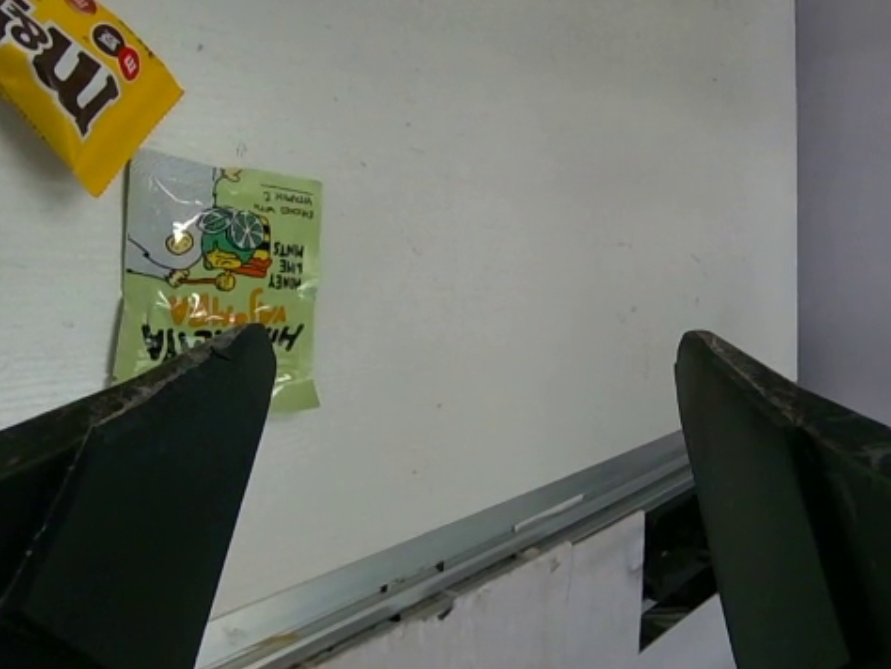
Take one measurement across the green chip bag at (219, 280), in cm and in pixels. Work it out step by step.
Real size ≈ 8.4 cm
Edge pixels: (125, 273), (316, 289)
Size in pixels = √((316 - 125)² + (289 - 273)²) = 192 px
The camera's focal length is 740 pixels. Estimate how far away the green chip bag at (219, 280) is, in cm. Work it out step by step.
Distance = focal length × real size / size in pixels = 740 × 8.4 / 192 = 32.4 cm
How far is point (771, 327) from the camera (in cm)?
74.8
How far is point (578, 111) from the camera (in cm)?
50.3
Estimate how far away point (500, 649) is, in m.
0.446
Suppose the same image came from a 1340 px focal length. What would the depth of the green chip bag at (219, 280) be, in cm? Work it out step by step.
Distance = focal length × real size / size in pixels = 1340 × 8.4 / 192 = 58.6 cm
